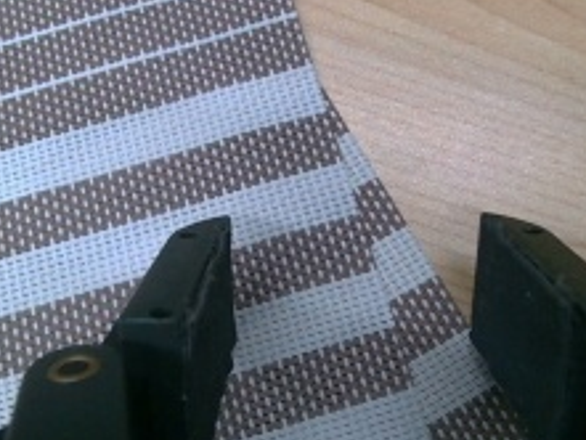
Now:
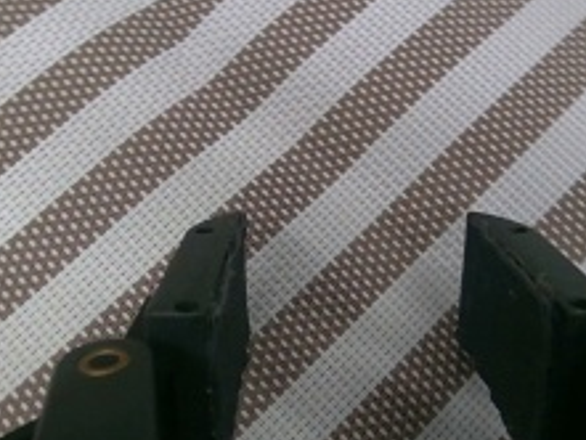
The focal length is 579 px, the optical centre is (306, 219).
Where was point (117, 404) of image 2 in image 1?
on the gripper
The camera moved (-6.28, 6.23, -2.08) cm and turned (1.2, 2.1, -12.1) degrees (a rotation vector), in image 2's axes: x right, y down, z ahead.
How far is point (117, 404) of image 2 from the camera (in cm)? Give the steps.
Match in image 1: it moves with the camera, so can't triangulate
Depth: about 6.2 cm
